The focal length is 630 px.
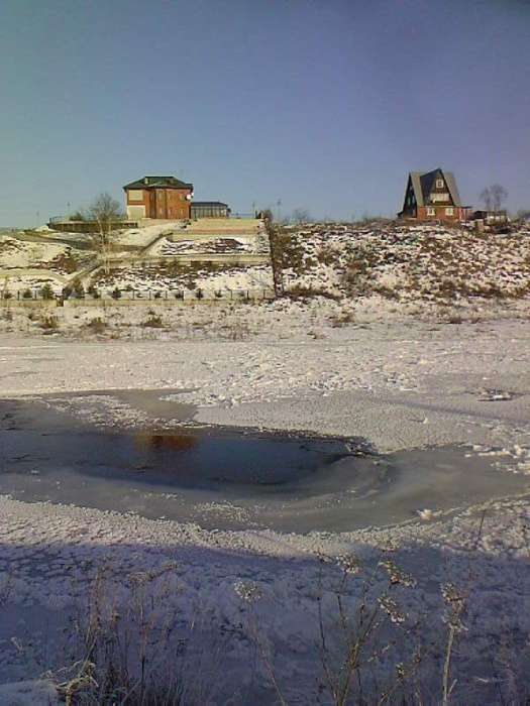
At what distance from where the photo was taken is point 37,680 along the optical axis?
123 inches

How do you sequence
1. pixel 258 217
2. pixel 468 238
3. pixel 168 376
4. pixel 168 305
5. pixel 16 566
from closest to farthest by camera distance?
pixel 16 566, pixel 168 376, pixel 168 305, pixel 468 238, pixel 258 217

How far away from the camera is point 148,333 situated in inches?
907

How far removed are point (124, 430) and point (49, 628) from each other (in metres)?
5.39

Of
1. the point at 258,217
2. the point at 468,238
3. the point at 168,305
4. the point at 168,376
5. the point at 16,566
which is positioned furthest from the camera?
the point at 258,217

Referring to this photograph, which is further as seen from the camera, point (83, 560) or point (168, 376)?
point (168, 376)

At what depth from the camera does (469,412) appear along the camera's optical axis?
32.3ft

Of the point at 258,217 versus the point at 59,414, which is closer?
the point at 59,414

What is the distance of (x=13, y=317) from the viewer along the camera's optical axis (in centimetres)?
2672

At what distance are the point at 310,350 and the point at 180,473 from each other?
11.0m

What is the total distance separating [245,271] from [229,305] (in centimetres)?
698

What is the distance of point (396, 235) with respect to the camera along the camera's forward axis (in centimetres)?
4278

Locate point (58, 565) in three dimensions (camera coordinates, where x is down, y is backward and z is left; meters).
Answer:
(1.66, -4.93, 1.61)

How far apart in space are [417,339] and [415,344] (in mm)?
2001

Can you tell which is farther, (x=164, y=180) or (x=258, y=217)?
(x=164, y=180)

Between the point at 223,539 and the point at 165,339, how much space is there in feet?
55.2

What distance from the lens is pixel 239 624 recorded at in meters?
4.12

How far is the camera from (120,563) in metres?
4.94

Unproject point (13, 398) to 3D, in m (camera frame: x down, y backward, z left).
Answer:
(0.86, -11.81, 4.69)

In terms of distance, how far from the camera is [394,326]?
25.3 m

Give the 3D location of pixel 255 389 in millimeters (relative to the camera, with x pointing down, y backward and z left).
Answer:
(704, -12086, 174)

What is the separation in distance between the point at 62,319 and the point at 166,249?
16659 millimetres

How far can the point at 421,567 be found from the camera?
4840mm
